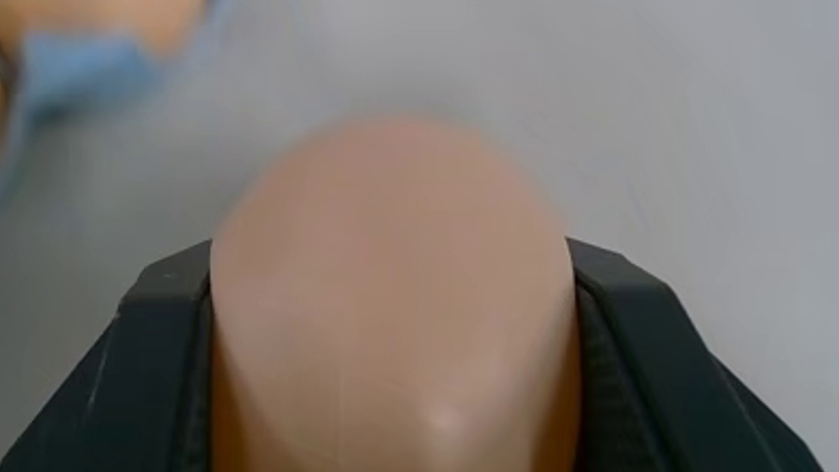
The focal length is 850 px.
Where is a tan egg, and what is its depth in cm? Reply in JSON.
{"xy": [398, 389], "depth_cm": 6.7}
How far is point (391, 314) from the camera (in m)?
0.069
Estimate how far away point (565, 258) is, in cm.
7.9
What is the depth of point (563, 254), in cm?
7.9
